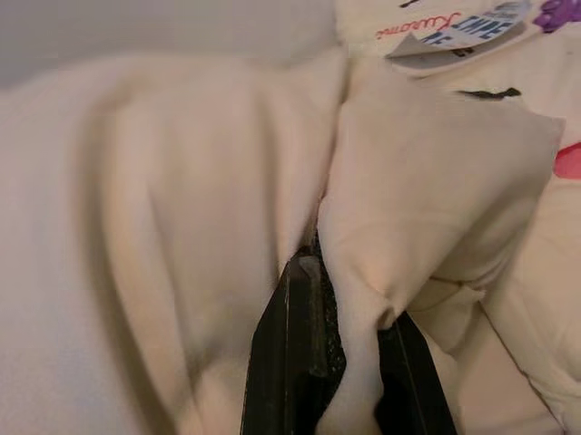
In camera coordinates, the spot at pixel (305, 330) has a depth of 6.8 cm.
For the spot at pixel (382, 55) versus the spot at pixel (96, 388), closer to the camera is the spot at pixel (96, 388).
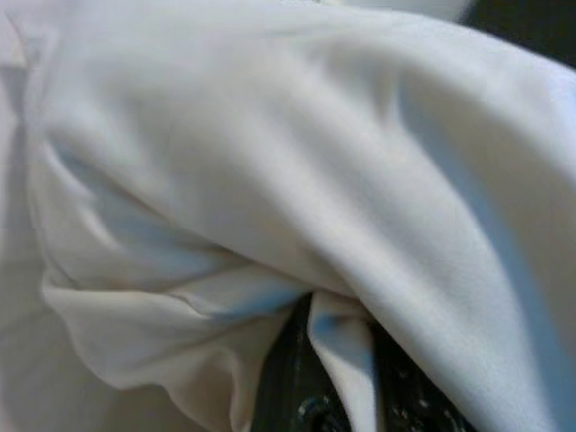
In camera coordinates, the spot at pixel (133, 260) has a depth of 9.8 cm.
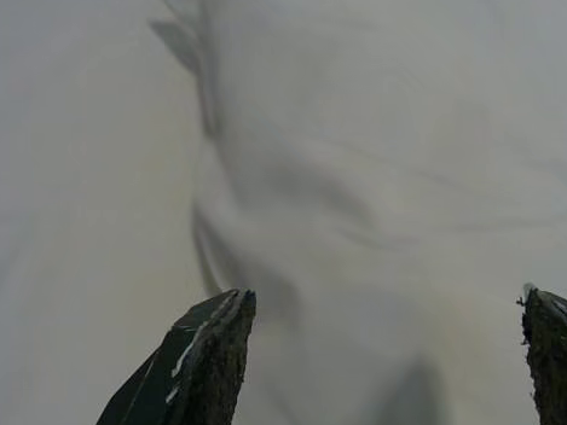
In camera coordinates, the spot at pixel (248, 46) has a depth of 33.3 cm.
